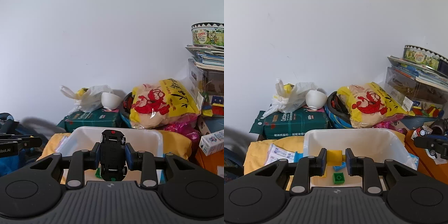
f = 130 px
Operator: Along the viewing direction, how far away is the small carton at (216, 141)?
Robot: 23.6 centimeters
Operator: Camera-to-point (178, 95) range?
Robot: 37.9 centimeters
Operator: Let me know the depth of the black toy car at (113, 155).
Robot: 11.5 centimeters
Operator: Compute the depth of point (20, 60) in camera coordinates.
Robot: 61.0 centimeters
Operator: If I'm looking through this camera, how far away is point (29, 52)?
Robot: 57.5 centimeters
Operator: Which one's further back, point (140, 25) or point (192, 122)?
Robot: Point (140, 25)
Operator: Is point (50, 91) less than 90 centimeters from the camera? Yes or no?
Robot: Yes
